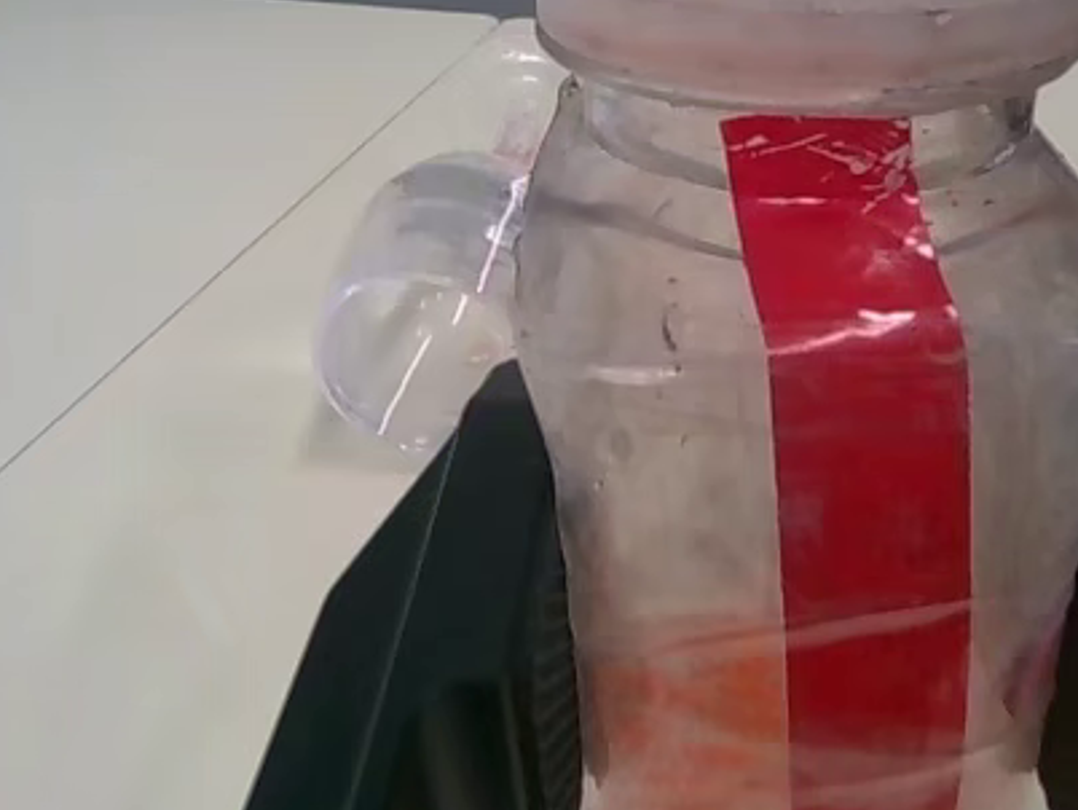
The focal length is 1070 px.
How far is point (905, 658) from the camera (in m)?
0.06
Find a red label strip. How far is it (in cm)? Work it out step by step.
Location: (870, 433)
Endpoints: (778, 514), (968, 496)
Size in pixels = sqrt((968 - 778)**2 + (514 - 496)**2) = 191 px
Physical size ~ 1.1 cm
Distance from the camera = focal length * physical size / size in pixels = 1070 * 1.1 / 191 = 6.2 cm
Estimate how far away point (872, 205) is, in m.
0.06
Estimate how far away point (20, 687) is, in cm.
22.7
